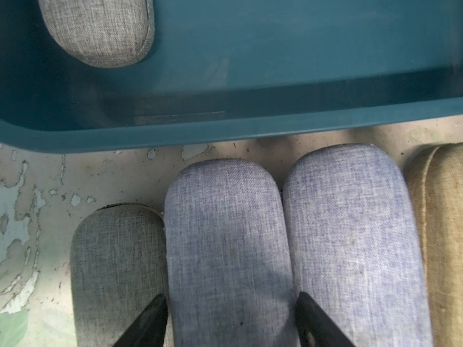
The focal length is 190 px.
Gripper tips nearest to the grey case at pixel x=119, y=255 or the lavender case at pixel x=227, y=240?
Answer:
The closer one is the lavender case.
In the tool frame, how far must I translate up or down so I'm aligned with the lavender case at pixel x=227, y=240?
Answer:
It's 2.5 cm up.
